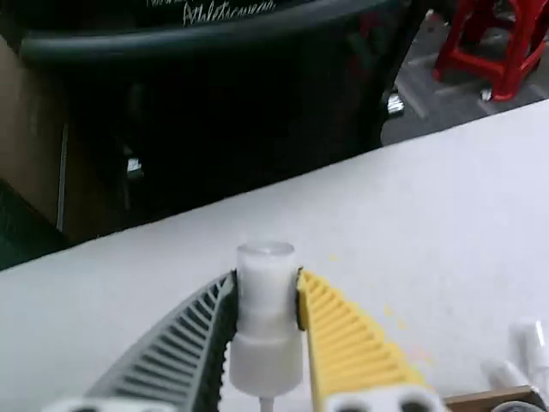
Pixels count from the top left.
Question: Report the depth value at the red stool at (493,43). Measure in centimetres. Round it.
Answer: About 178cm.

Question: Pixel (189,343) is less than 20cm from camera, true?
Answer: Yes.

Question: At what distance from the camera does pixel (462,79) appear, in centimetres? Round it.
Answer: About 173cm.

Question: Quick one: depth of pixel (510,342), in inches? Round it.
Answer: About 14in.

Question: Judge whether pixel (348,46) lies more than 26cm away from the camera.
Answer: Yes.

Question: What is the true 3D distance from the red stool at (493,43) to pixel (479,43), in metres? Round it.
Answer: About 0.08m.

